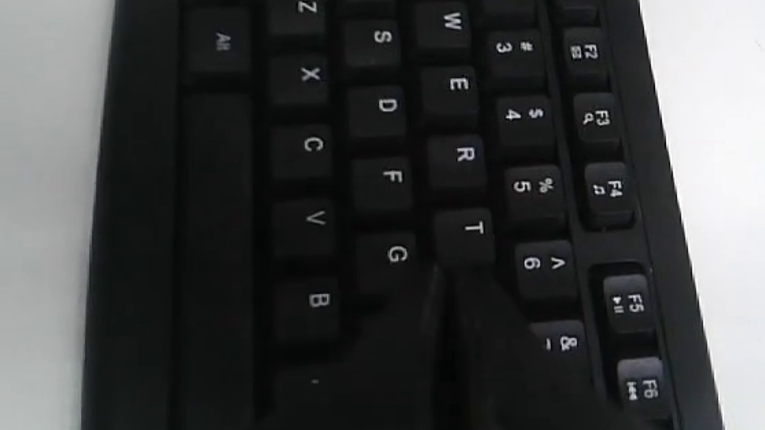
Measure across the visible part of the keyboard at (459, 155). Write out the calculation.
Real size ≈ 14.3 cm
Edge pixels: (98, 188), (663, 137)
Size in the image = √((663 − 98)² + (188 − 137)²) = 567 px
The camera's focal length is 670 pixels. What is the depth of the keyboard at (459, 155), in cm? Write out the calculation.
Distance = focal length × real size ÷ size in the image = 670 × 14.3 ÷ 567 = 16.9 cm
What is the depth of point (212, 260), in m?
0.157
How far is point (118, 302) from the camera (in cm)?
15.6
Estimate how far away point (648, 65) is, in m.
0.185
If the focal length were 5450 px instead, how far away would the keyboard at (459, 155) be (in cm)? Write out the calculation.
Distance = focal length × real size ÷ size in the image = 5450 × 14.3 ÷ 567 = 137.5 cm
